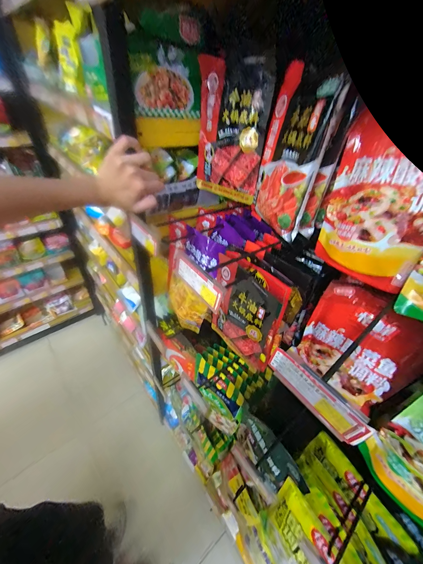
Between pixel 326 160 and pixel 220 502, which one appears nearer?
pixel 326 160

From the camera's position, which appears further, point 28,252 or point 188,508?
point 28,252

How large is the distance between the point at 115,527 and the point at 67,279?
4.348 feet

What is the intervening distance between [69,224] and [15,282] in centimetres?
45.4

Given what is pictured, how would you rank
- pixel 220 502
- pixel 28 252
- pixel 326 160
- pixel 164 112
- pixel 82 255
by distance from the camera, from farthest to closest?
pixel 82 255, pixel 28 252, pixel 220 502, pixel 164 112, pixel 326 160

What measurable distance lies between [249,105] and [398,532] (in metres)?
0.804

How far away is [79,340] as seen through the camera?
1783 mm

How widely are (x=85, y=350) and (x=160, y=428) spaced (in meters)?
0.905

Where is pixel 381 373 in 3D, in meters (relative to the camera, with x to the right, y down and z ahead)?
(0.292, 0.158, 0.384)

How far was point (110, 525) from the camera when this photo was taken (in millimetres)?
983

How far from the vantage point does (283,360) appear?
0.230 metres

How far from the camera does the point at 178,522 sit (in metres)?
1.031

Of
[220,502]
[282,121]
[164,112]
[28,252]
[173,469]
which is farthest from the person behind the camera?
[28,252]

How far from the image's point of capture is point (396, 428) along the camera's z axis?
1.181 feet

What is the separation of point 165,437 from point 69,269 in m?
1.201

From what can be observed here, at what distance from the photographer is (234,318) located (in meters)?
0.461

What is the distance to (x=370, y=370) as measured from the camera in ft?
1.290

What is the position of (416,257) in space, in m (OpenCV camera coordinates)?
(0.269, -0.032, 0.294)

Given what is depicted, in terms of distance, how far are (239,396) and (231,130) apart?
602mm

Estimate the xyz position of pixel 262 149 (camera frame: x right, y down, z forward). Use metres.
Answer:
(0.090, -0.238, 0.401)

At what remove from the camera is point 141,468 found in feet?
3.990

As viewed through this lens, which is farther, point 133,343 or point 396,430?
point 133,343

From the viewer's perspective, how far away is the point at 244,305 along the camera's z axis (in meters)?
0.426
